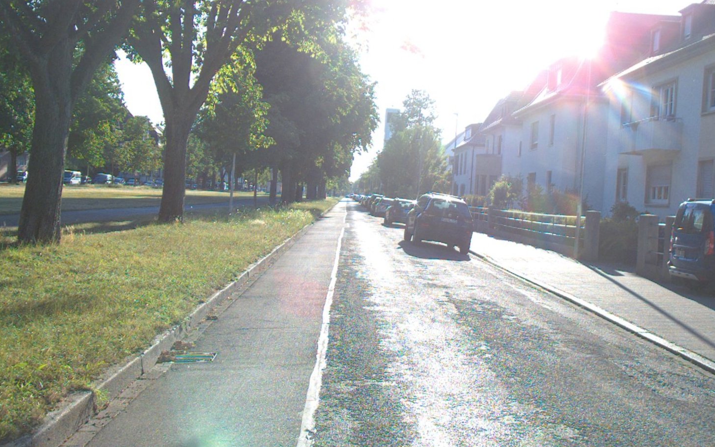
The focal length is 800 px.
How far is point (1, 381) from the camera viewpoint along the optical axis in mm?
5538

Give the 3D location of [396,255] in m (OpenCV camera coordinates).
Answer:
(1.08, 0.83, 21.83)

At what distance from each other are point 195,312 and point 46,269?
121 inches

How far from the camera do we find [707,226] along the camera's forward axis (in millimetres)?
15602

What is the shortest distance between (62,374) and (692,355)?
740 centimetres

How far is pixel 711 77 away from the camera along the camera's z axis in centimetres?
2706

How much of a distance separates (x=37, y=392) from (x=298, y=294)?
736cm

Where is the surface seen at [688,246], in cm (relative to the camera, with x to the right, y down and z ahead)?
(657, 44, 1583)

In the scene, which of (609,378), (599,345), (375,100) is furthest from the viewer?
(375,100)

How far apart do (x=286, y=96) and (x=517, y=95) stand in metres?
24.3

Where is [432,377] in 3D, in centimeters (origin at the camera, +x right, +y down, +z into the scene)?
(69, 133, 729)

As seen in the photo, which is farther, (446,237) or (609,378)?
(446,237)

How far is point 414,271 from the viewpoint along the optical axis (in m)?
17.3

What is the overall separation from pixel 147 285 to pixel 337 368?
4.21 metres

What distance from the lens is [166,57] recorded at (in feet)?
79.8

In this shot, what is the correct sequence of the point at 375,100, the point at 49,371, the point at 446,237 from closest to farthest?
1. the point at 49,371
2. the point at 446,237
3. the point at 375,100

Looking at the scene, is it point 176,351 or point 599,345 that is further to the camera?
point 599,345

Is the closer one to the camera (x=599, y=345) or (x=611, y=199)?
(x=599, y=345)

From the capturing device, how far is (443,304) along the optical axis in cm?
1206

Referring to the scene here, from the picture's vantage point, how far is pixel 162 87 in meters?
22.3

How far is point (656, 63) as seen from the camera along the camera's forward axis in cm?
3021

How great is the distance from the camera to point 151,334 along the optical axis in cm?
790

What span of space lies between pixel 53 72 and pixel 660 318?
10.5m
